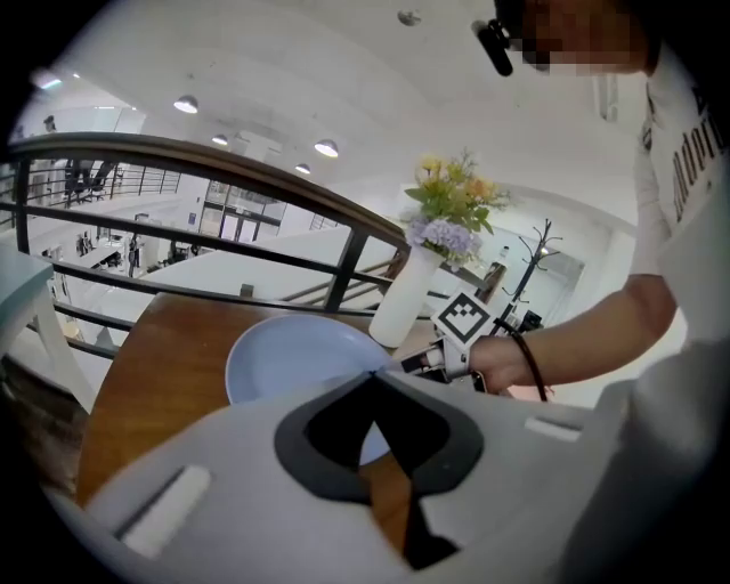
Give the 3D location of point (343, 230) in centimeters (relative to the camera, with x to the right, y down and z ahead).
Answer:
(-33.5, -76.5, 214.5)

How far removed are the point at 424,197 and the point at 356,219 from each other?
0.978 feet

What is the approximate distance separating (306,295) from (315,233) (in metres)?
0.82

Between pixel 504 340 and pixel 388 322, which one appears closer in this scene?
pixel 504 340

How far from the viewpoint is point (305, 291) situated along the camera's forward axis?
2.15 meters

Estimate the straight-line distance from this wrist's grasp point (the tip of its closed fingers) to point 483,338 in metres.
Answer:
0.17

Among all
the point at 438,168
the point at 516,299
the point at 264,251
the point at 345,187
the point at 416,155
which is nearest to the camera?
the point at 438,168

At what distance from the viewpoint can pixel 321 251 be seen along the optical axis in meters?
2.07

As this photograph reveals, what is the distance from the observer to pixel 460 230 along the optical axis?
0.26m

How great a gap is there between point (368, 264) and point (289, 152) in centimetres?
511.1

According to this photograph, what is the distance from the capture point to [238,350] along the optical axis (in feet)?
0.56

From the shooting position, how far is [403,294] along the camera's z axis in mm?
361

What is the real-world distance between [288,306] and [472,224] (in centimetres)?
58.1

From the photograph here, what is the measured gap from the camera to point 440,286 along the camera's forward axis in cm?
395.1

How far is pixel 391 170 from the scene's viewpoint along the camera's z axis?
3138 millimetres

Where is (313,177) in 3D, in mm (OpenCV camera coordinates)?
(-2102, -4183, 5530)

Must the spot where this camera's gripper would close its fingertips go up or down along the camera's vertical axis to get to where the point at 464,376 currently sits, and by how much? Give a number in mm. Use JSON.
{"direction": "down", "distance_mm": 65}

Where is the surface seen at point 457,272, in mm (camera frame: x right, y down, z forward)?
(577, -115, 1044)

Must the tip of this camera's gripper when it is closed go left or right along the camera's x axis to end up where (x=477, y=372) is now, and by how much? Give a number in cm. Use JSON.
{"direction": "right", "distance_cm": 14.0}

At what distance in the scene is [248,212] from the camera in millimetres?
5101

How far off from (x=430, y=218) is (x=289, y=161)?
21.571ft

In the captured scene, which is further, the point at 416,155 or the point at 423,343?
the point at 416,155

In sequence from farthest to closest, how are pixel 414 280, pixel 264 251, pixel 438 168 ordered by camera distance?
pixel 264 251 > pixel 414 280 > pixel 438 168

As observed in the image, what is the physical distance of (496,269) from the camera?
154.9 cm

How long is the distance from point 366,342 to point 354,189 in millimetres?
5396

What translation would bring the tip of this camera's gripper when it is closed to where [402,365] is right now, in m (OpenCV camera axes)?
(0.041, 0.063, 0.136)

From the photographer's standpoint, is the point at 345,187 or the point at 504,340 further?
the point at 345,187
